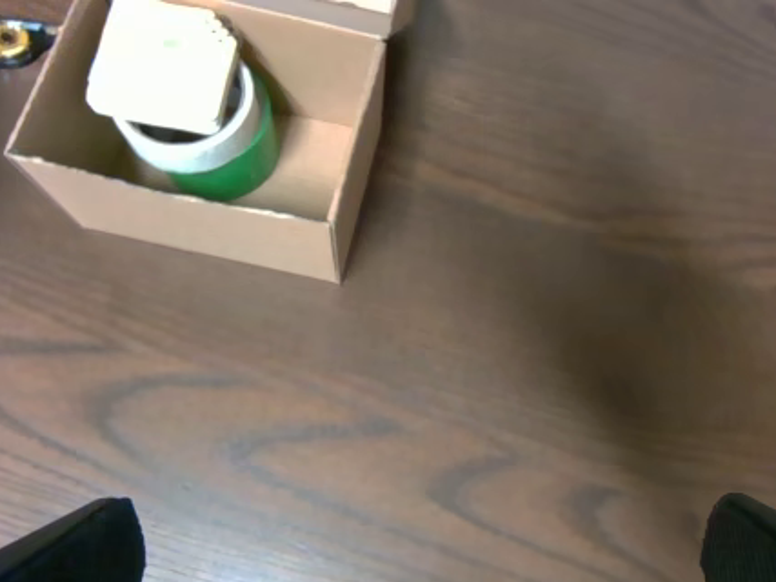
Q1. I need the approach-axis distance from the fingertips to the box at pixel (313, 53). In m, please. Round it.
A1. 0.36 m more.

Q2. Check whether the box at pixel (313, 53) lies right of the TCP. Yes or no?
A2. No.

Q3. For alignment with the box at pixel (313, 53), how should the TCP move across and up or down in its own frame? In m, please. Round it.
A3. Go 0.07 m to the left and 0.07 m up.

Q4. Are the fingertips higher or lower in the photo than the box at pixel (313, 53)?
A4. In the photo, the fingertips appear lower than the box at pixel (313, 53).

